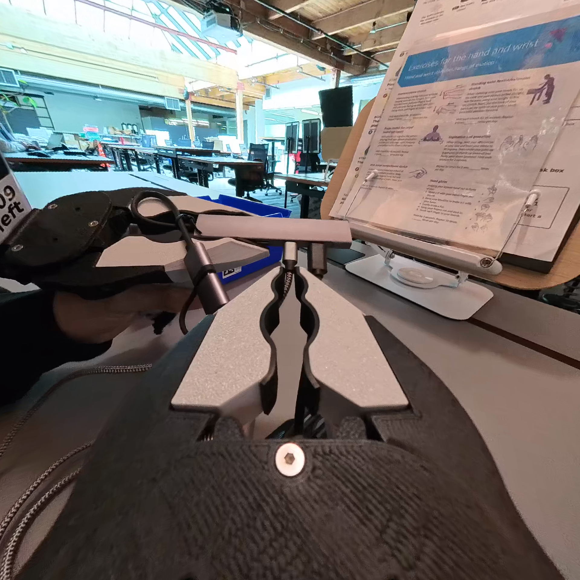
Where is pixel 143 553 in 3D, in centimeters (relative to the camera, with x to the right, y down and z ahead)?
(-2.3, 4.2, 3.8)

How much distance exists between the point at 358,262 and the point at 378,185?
6.83 inches

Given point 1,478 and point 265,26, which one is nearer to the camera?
point 1,478

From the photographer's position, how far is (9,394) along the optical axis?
0.645 ft

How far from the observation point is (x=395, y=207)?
35.4 centimetres

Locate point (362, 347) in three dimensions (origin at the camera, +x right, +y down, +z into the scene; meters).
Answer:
(0.024, 0.019, 0.080)

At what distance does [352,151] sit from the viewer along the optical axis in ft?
1.37

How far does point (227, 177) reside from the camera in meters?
4.98

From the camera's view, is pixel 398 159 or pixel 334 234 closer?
pixel 334 234

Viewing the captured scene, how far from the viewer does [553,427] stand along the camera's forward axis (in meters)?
0.22

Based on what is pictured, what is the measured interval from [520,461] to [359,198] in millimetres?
351

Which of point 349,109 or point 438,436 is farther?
point 349,109

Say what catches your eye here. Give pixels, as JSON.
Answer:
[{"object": "braided cable", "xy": [288, 279]}]

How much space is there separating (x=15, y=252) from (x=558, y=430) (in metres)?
0.43

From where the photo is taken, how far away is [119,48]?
4.62 m

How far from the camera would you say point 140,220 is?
0.17m

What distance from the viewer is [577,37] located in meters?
0.27

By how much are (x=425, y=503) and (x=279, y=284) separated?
91 millimetres
